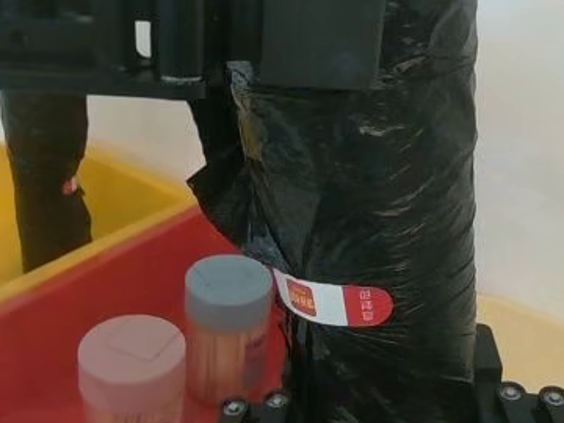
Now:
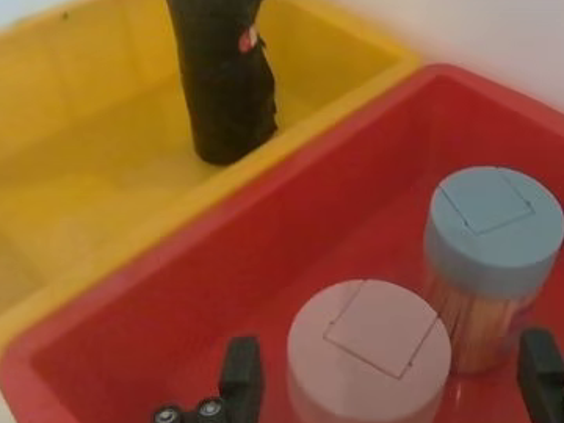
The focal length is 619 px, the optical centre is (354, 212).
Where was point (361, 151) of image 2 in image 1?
[148, 259]
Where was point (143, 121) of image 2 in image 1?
out of view
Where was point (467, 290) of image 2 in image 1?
[205, 327]
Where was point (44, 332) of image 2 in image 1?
out of view
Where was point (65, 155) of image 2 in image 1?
out of view
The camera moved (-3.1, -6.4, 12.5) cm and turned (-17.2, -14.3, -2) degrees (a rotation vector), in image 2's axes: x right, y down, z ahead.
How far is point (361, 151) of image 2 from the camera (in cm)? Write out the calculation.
Same point in image 1: (148, 259)
Lens distortion: small
Without the rotation = (148, 259) rotated by (17.2, 14.3, 2) degrees = (310, 68)
Parallax in y = 68 - 151 = -83 px
Pixels from centre = 68 - 212 = -144 px
Depth = (focal length × move down - pixels from centre × move ahead) / parallax = (619 × (-6.4) - (-144) × 12.5) / (-83) = (-3961.6 - (-1800)) / (-83) = -2161.6 / (-83) = 26.0 cm
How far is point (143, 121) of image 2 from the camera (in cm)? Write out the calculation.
Same point in image 1: out of view, so can't triangulate
Depth ≈ 33.8 cm
